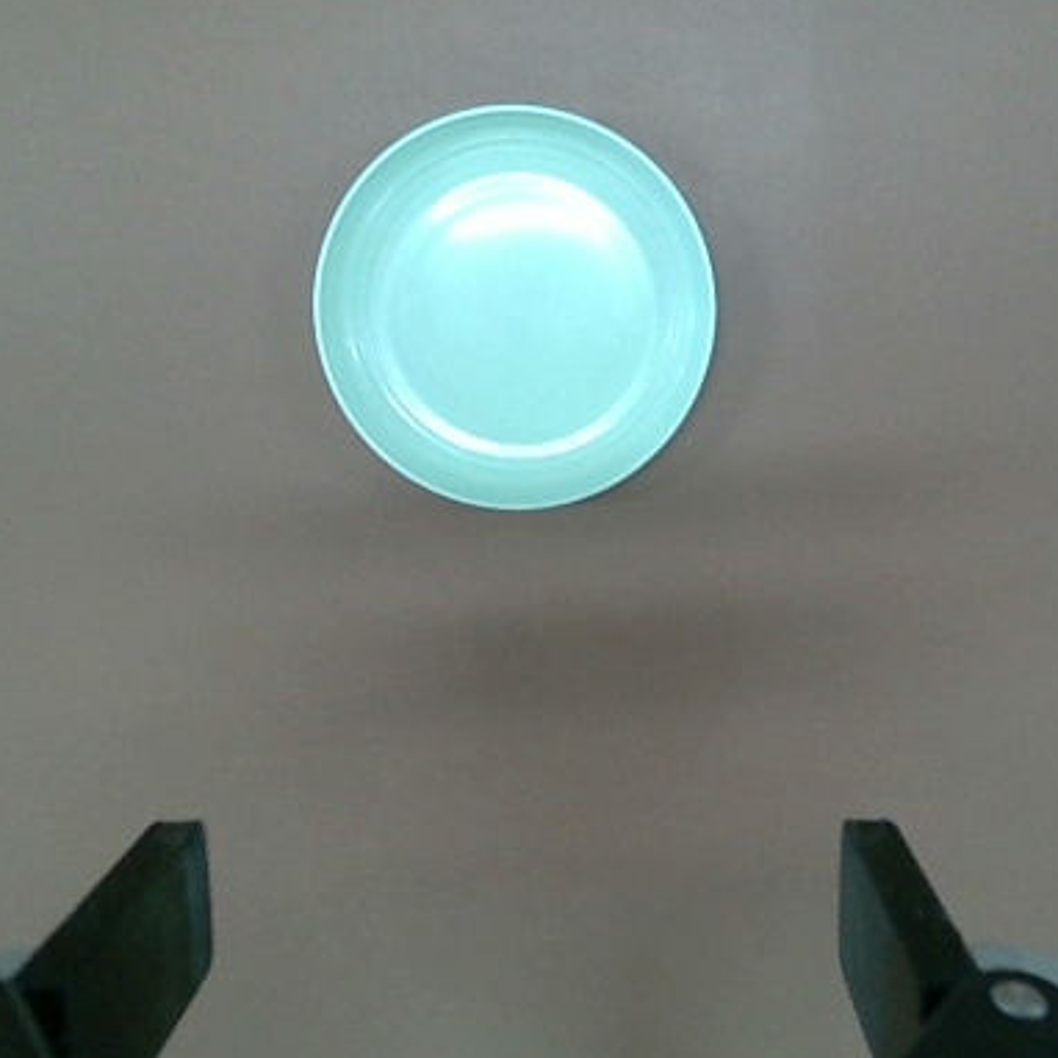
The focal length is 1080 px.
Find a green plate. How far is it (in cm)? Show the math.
Pixel: (516, 289)
Opposite edges: (513, 106), (513, 508)
Apparent size = 508 - 106 = 402 px
Real size ≈ 19.7 cm
Distance = focal length × real size / apparent size = 1080 × 19.7 / 402 = 52.9 cm
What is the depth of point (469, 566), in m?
0.572
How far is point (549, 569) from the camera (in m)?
0.572
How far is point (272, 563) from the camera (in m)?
0.573
